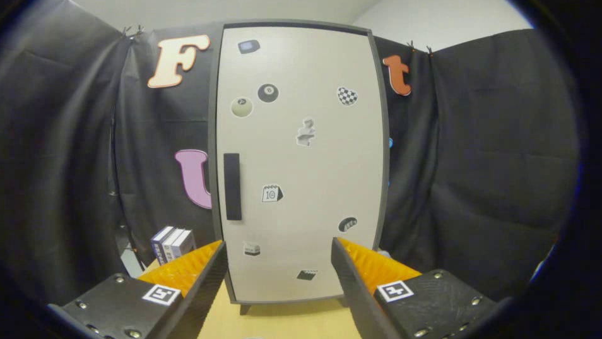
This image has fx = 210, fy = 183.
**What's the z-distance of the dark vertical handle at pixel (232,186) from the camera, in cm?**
approx. 37.3 cm

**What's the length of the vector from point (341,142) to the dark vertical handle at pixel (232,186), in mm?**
approx. 236 mm

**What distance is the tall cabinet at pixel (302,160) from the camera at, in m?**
approx. 0.402 m

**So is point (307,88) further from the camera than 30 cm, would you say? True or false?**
true

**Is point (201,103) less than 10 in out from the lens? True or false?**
false

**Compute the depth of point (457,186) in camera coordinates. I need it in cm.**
approx. 95.2 cm

